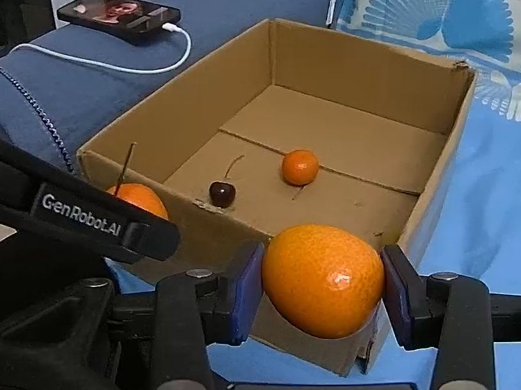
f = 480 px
### Which direction, right or left, in the image should the smooth oval orange citrus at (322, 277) be carried to place it onto the dark berry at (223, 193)?
Left.

### As the camera sees it, on which side, right or left, is the smooth oval orange citrus free to be touched without a sideways swipe also catching the dark berry?
Right.

### If the dark berry gets picked up only if it is not farther from the camera than the smooth oval orange citrus, does the dark berry get picked up?
No.

### Imagine walking toward the camera from a point far beyond both objects along its line of sight. Which would you reach second, the dark berry or the smooth oval orange citrus?
The smooth oval orange citrus.

